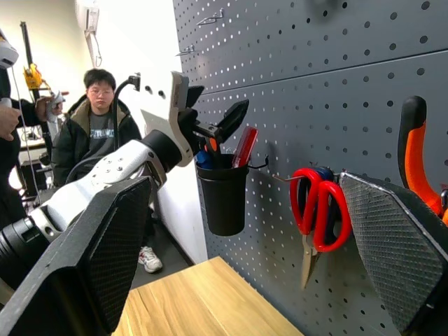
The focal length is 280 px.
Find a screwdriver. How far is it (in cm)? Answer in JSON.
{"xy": [243, 148], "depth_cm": 41.8}
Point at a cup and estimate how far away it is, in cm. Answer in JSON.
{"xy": [224, 196], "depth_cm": 41.4}
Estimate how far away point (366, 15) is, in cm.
24.9
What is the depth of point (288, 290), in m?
0.47
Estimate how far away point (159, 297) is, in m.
0.58
